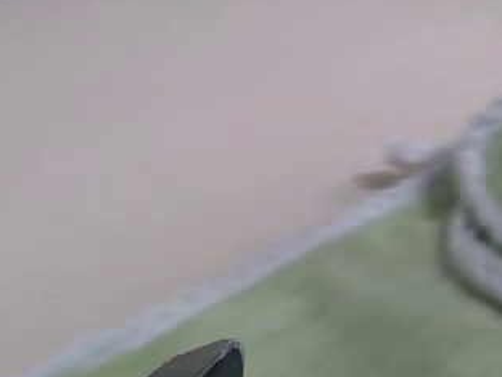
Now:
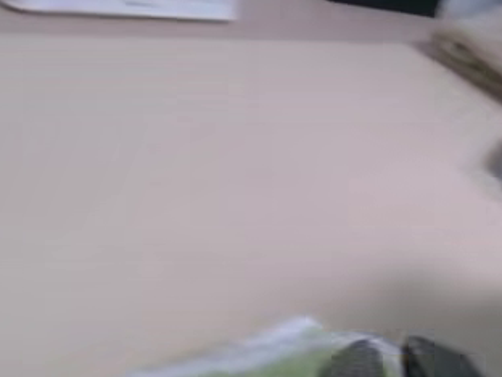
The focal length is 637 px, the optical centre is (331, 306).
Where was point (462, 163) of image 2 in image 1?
out of view
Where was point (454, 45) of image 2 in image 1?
out of view
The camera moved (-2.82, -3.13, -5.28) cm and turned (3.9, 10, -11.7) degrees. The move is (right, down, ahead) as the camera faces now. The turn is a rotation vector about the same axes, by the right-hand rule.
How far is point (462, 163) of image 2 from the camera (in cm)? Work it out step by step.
Match in image 1: out of view, so can't triangulate
Estimated depth: about 47.0 cm
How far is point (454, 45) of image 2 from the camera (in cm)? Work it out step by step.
Match in image 1: out of view, so can't triangulate
Estimated depth: about 63.1 cm
